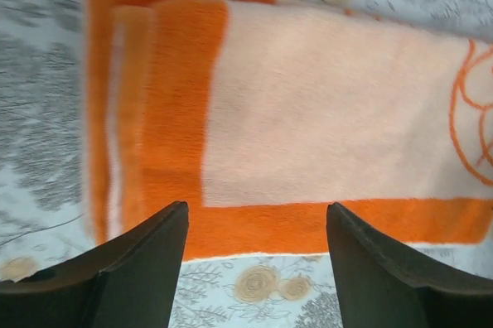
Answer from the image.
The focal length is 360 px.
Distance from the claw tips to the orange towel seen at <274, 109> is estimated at 9.0 cm.
